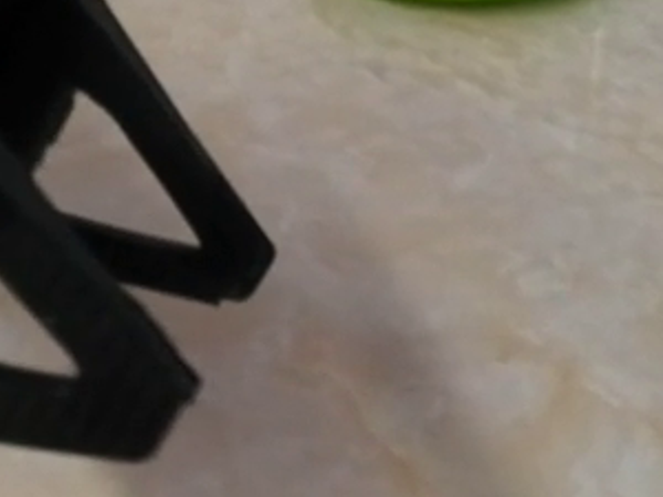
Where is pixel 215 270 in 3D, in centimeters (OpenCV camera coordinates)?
(-2.5, 0.5, 24.5)

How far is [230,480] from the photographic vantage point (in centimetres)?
28.1

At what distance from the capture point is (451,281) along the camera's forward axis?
34.8 cm

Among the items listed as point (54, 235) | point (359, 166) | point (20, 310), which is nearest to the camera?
point (54, 235)

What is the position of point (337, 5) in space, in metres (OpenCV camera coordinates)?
(0.003, -0.115, 0.529)

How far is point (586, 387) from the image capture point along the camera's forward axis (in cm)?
30.6

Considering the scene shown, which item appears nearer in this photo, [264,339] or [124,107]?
[124,107]

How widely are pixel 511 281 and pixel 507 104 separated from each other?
11.5 centimetres

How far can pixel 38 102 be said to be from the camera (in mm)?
245

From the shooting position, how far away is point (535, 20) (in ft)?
1.662

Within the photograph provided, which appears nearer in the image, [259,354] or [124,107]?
[124,107]

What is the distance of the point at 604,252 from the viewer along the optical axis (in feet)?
1.172

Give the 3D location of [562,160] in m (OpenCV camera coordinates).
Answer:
(0.083, -0.032, 0.406)

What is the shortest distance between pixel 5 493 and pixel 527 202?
0.199m

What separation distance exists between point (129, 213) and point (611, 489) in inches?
7.61

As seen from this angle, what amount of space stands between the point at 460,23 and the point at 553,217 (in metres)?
0.160

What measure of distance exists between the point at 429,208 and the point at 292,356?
87 mm

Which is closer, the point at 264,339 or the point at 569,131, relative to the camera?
the point at 264,339

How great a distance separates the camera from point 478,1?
1.727 ft

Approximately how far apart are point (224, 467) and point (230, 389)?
3.0 centimetres

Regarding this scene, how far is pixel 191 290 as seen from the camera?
246 millimetres

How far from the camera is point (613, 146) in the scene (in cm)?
41.2

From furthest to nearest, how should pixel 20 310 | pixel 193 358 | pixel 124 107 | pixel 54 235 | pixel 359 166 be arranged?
pixel 359 166, pixel 20 310, pixel 193 358, pixel 124 107, pixel 54 235
